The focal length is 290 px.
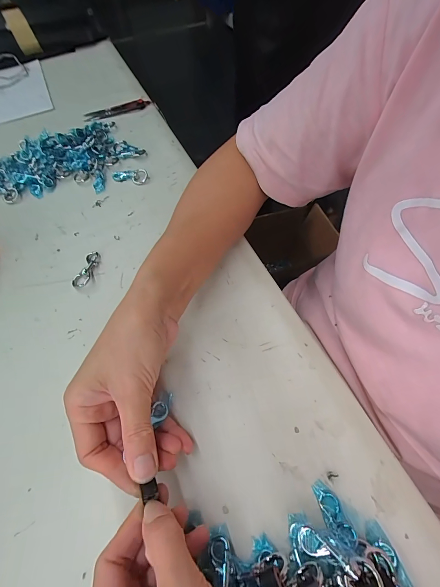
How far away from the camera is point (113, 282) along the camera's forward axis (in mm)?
327

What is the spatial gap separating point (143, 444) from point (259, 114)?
32.0cm

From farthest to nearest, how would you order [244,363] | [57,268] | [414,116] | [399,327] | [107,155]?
[107,155] → [57,268] → [244,363] → [399,327] → [414,116]

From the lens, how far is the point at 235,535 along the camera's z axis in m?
0.207

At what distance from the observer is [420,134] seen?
0.615 ft

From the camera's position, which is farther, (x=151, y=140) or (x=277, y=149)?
(x=151, y=140)

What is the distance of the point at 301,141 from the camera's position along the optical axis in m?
0.257

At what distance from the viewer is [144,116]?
494mm

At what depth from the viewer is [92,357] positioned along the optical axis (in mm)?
210

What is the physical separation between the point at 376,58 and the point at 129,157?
1.107 ft

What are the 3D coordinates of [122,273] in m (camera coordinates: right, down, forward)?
(-0.111, -0.023, 0.331)

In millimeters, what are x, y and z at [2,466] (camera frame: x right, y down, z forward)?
(-178, 142, 239)

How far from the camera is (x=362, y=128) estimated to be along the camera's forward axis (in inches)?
8.80

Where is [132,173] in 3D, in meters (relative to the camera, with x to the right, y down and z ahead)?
(-0.122, -0.168, 0.406)

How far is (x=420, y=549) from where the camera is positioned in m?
0.198

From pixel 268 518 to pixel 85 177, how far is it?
45.0cm

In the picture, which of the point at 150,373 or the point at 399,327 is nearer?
the point at 150,373

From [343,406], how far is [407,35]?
263 mm

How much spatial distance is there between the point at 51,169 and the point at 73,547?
0.437m

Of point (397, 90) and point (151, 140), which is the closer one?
point (397, 90)

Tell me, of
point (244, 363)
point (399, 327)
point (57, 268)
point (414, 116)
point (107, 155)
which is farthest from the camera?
point (107, 155)

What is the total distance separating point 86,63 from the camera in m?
0.614

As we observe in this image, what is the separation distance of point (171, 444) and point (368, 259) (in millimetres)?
207
